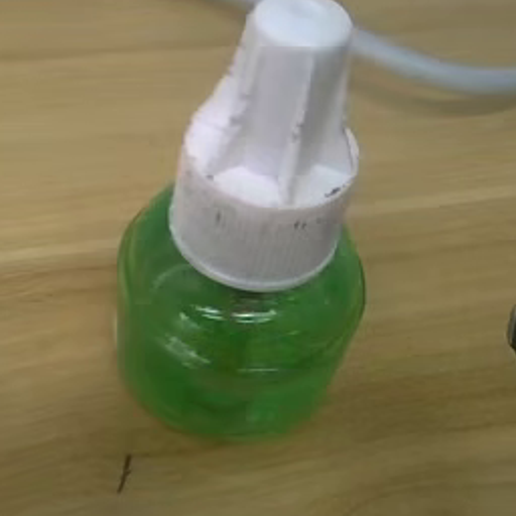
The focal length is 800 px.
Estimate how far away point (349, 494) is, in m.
0.14
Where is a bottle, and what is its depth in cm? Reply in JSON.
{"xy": [242, 281], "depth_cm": 11.2}
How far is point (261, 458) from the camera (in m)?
0.14
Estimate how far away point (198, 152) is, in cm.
10.5
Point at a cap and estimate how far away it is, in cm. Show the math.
Position in the image: (269, 152)
Edges: (194, 118), (358, 162)
Apparent span = √((358 − 194)² + (162 − 118)²) = 170 px
True span ≈ 2.2 cm
Depth = focal length × true span / apparent span = 800 × 2.2 / 170 = 10.4 cm
